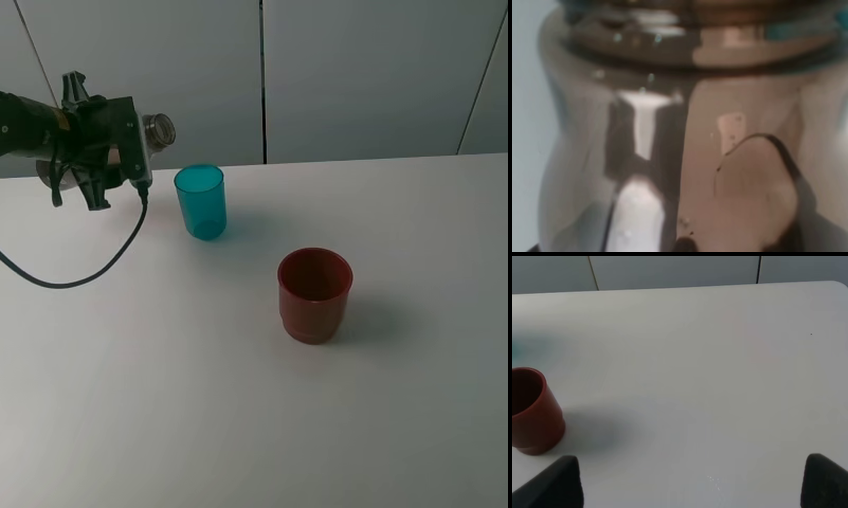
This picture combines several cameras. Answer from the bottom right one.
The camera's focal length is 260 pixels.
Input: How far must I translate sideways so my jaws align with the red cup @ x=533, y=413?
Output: left 17.7 cm
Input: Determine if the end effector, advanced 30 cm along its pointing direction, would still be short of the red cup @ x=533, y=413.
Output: no
